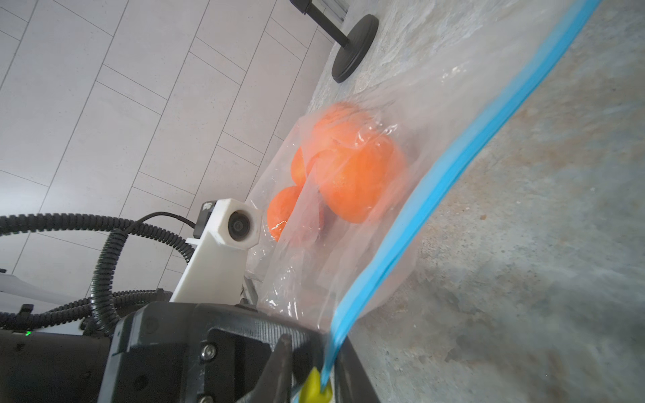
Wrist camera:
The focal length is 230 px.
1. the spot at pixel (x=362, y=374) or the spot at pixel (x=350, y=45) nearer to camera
the spot at pixel (x=362, y=374)
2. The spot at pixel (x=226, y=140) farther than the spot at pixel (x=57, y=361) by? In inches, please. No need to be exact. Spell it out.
nineteen inches
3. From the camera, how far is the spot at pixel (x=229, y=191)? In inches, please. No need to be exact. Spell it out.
twenty-five inches
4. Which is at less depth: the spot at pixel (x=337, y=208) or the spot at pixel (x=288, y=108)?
the spot at pixel (x=337, y=208)
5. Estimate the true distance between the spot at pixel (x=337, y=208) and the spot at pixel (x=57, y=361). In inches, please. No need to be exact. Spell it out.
eight inches
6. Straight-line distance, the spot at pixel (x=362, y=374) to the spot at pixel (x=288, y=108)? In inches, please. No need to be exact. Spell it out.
twenty-seven inches
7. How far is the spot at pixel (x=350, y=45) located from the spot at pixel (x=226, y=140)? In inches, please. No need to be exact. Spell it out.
fifteen inches
